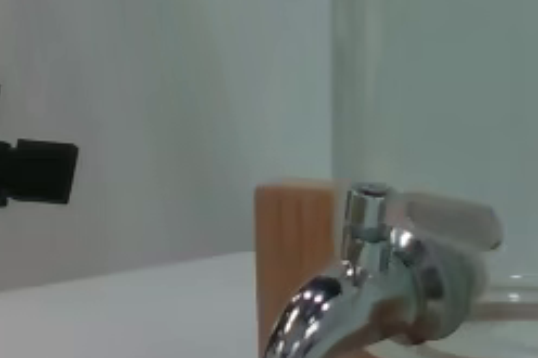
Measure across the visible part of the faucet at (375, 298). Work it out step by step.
True size ≈ 4.1 cm
Endpoints: (326, 271), (444, 336)
Size in the image = √((444 − 326)² + (336 − 271)²) = 135 px
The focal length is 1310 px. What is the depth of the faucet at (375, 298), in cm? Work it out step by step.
Depth = focal length × true size / size in the image = 1310 × 4.1 / 135 = 39.8 cm
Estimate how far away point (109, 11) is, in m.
1.077
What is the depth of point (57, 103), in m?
1.173
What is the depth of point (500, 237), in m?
0.379
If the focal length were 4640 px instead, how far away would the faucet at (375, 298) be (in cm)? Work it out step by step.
Depth = focal length × true size / size in the image = 4640 × 4.1 / 135 = 140.9 cm
